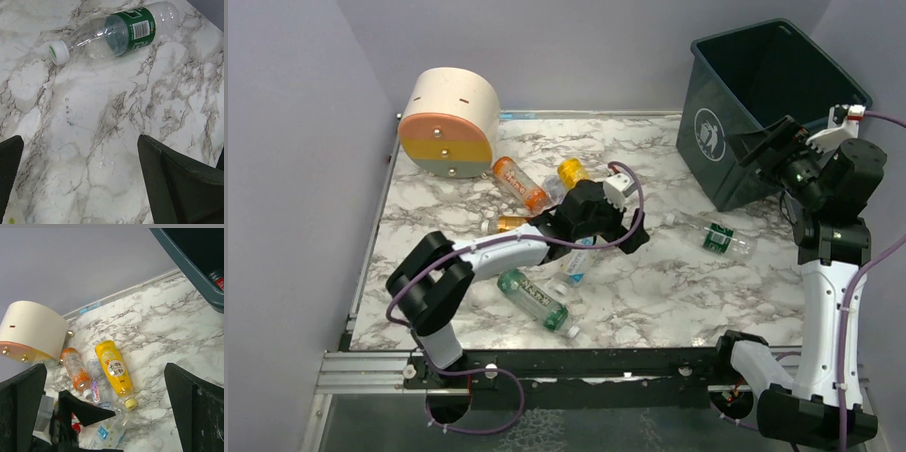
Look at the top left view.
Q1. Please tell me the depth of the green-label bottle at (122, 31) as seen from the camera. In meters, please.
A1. approximately 0.293 meters

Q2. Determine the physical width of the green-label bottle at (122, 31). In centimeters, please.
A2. approximately 6.1 centimeters

